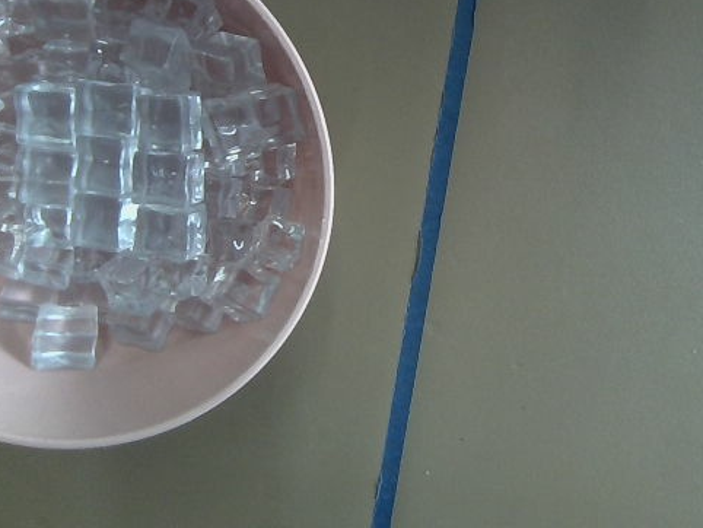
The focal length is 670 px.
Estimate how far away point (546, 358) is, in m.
0.360
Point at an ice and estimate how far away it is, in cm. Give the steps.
Position in the image: (66, 330)
Edge pixels: (63, 367), (65, 306)
Apparent span = √((65 − 63)² + (367 − 306)²) = 61 px
Actual span ≈ 2.6 cm
Distance from the camera = focal length × actual span ÷ apparent span = 670 × 2.6 ÷ 61 = 28.6 cm
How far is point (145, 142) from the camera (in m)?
0.281
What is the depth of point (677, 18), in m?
0.344
